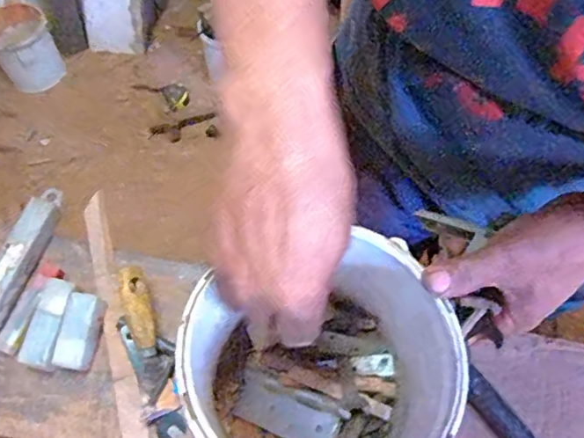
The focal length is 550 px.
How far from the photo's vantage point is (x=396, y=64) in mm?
416

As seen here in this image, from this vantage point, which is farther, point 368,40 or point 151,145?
point 151,145

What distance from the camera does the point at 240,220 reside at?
0.287m

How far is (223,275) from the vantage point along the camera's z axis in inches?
12.04

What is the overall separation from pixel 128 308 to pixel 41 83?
1.277m

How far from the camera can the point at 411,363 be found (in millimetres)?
445

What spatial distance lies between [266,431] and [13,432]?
23.8cm

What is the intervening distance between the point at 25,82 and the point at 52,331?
4.065 ft

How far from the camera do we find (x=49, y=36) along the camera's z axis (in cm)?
155.0

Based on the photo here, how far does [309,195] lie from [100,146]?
133.0cm

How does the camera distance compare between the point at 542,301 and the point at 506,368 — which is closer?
the point at 542,301

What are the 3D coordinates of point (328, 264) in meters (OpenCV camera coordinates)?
(0.019, 0.023, 0.287)

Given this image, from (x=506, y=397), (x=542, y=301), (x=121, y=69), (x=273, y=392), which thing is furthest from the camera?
(x=121, y=69)

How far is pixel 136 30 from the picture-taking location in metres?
1.631

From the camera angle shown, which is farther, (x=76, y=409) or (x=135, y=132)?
(x=135, y=132)

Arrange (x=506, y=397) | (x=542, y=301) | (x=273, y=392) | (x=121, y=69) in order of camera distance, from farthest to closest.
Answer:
(x=121, y=69) > (x=506, y=397) > (x=273, y=392) > (x=542, y=301)

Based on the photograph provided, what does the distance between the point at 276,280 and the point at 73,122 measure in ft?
4.607

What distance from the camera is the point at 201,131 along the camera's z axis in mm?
1497

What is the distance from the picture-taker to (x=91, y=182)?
55.68 inches

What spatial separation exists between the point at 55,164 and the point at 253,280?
1.330 metres

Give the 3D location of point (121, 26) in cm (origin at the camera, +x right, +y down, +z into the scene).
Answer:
(-50.3, -56.8, 160.6)

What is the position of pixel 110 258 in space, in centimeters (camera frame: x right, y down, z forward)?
(-19.1, 4.1, 57.2)

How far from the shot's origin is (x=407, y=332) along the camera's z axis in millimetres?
438
